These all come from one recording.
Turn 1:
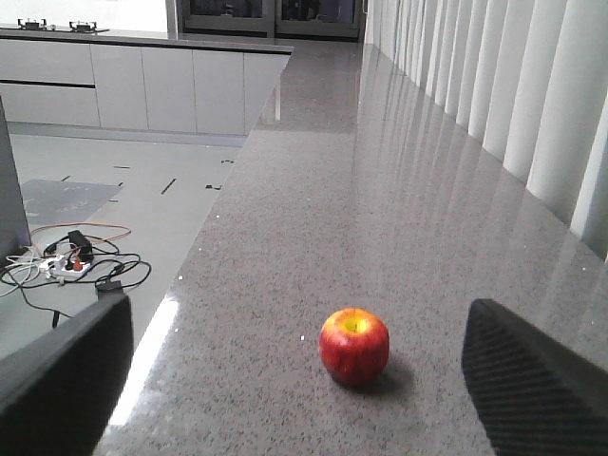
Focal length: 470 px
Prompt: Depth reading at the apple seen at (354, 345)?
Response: approx. 45.4 cm

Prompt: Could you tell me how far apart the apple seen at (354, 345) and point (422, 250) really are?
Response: approx. 34.1 cm

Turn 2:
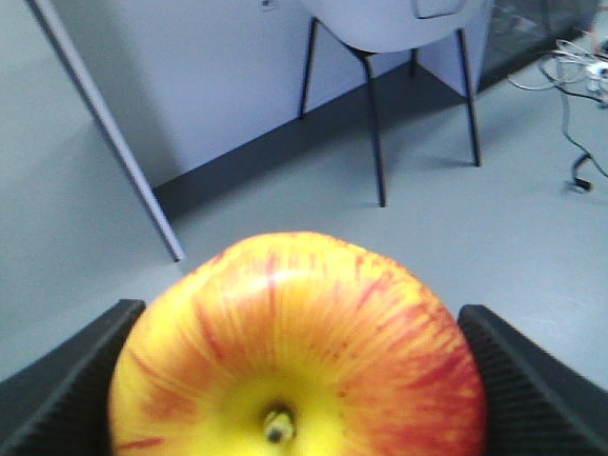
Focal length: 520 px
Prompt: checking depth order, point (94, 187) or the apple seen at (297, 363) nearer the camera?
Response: the apple seen at (297, 363)

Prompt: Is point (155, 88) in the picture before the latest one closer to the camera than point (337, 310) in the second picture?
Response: nope

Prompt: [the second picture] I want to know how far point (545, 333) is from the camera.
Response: approx. 133.1 cm

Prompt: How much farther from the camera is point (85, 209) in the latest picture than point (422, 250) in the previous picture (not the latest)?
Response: 95.7 cm

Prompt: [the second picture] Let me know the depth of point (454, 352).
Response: approx. 9.5 cm

